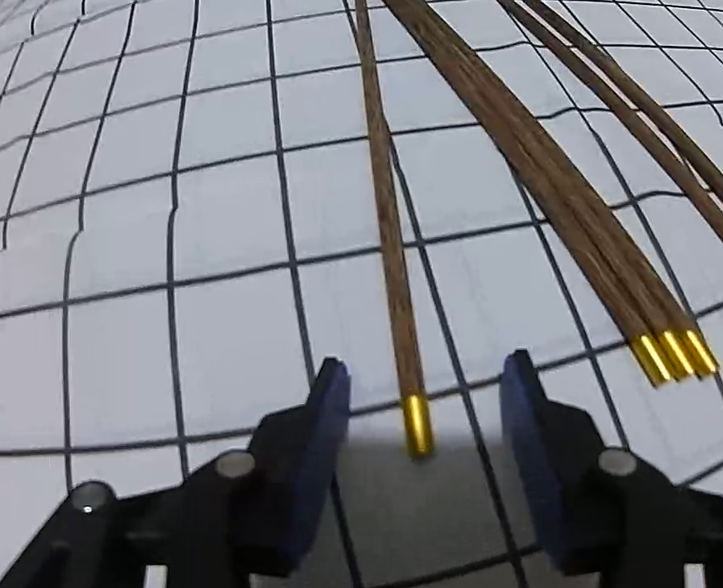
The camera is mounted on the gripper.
the point at (x=264, y=54) distance to camera - 8.0 inches
the point at (x=68, y=77)/the point at (x=716, y=168) closer to camera - the point at (x=716, y=168)
estimated depth of the point at (x=203, y=39) - 8.3 inches
the point at (x=321, y=238) depth value - 6.1 inches
the point at (x=672, y=176) depth (from camera) - 6.3 inches
the point at (x=371, y=399) camera range - 5.2 inches
3D dist the point at (x=264, y=54) to the point at (x=203, y=39) - 1.5 inches
straight-line distance the point at (x=672, y=176) to the point at (x=321, y=238) - 5.3 inches
